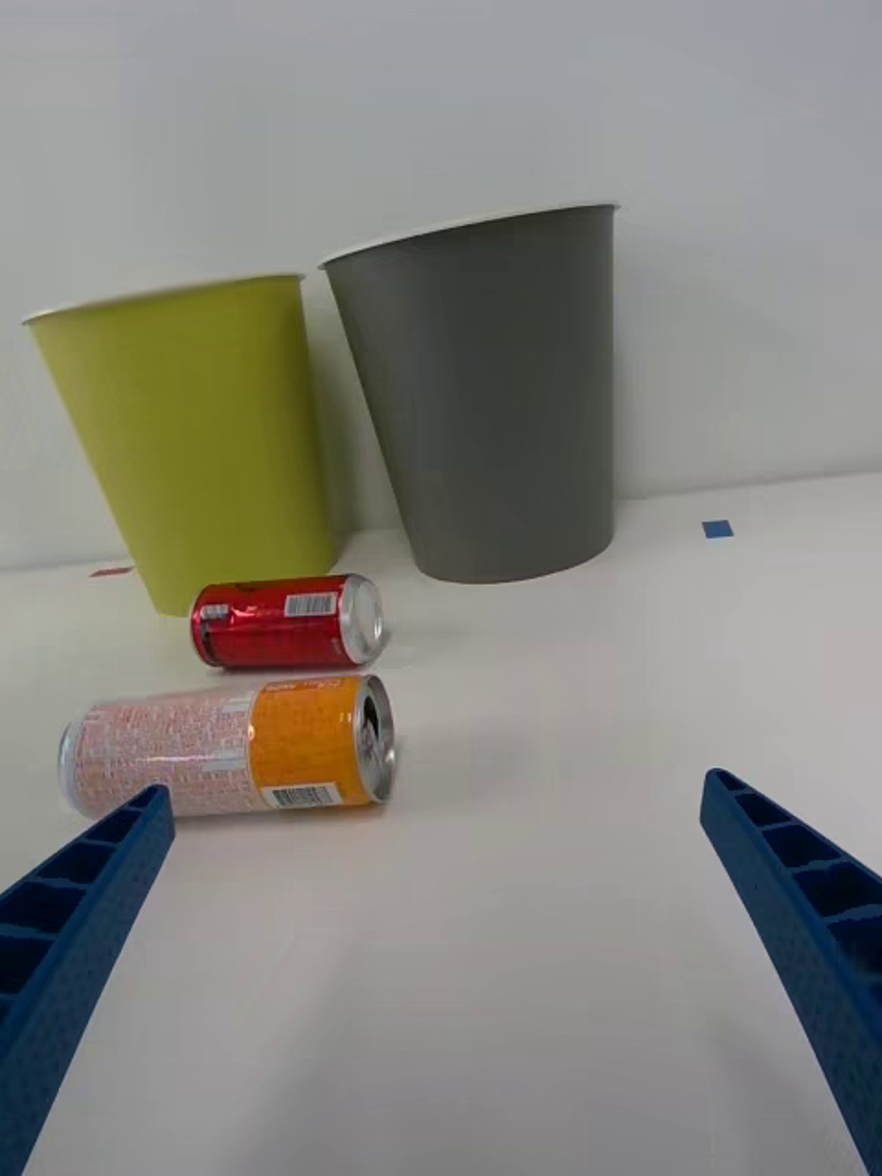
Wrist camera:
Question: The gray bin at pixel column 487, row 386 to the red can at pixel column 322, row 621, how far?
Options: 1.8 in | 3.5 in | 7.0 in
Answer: 7.0 in

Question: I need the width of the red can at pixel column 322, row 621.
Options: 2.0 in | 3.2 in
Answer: 2.0 in

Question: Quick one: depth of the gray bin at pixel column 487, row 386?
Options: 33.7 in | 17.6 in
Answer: 17.6 in

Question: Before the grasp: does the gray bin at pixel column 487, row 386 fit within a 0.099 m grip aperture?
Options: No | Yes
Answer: No

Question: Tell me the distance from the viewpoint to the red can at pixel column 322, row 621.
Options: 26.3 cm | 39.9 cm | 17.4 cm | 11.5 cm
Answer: 39.9 cm

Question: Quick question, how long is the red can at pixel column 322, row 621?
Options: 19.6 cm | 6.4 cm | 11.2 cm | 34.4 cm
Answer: 11.2 cm

